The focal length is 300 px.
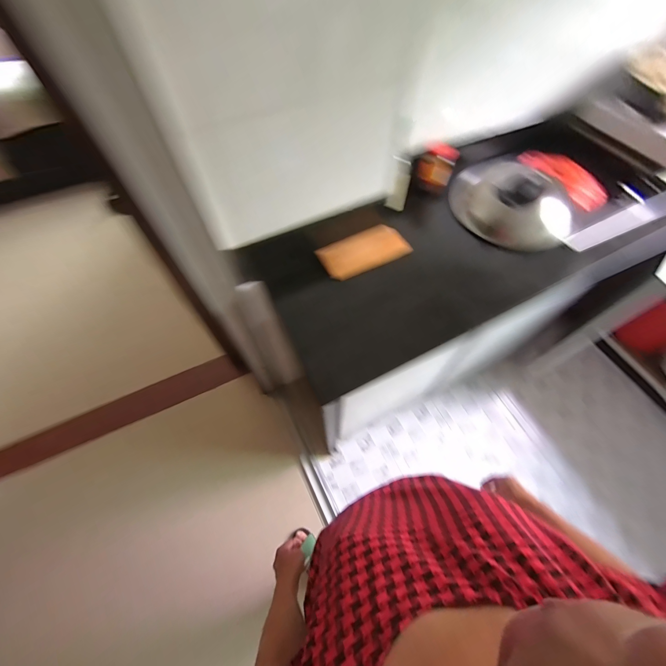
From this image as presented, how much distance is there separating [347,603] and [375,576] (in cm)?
3.1

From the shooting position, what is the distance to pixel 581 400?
144.5 centimetres

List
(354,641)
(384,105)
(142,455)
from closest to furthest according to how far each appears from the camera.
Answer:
(354,641) → (142,455) → (384,105)

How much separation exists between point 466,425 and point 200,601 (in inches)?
59.97

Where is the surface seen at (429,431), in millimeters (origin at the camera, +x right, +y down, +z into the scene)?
(433, 443, 1362)

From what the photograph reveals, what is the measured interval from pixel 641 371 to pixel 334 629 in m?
1.896

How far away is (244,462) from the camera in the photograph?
1.967 meters

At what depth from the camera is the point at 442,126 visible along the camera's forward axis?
1.869 m

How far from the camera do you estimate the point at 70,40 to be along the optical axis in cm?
35.1

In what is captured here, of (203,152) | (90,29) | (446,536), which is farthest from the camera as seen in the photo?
(203,152)

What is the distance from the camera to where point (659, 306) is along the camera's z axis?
1.274m

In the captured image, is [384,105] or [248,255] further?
[384,105]

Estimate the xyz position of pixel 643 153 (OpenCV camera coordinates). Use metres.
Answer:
(0.944, -0.544, 0.918)

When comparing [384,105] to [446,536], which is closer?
[446,536]

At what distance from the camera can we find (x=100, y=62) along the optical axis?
0.374 metres

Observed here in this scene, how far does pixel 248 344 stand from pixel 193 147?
62.6 cm

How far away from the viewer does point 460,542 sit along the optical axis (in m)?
0.275

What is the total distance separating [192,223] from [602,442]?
1.805 metres

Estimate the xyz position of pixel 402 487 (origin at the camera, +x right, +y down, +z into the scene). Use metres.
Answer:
(0.107, 0.237, 0.464)

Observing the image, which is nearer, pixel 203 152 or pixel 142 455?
pixel 203 152

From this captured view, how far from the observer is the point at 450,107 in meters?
1.780

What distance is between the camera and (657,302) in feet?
4.348

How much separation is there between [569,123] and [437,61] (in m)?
1.000
